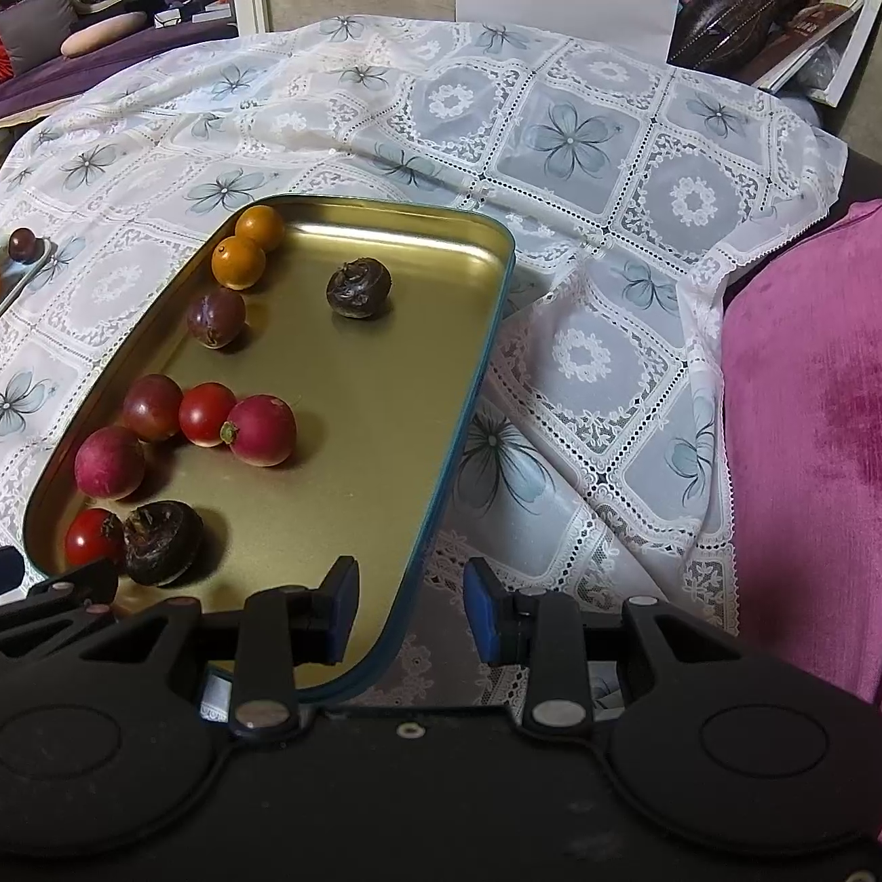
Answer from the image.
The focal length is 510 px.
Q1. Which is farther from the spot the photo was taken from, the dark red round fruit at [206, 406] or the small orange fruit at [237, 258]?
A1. The small orange fruit

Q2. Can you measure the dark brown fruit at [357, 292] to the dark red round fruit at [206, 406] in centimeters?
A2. 11.5 cm

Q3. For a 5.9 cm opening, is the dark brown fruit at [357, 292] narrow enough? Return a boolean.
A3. True

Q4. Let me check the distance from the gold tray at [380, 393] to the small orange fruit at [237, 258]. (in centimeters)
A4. 14.3 cm

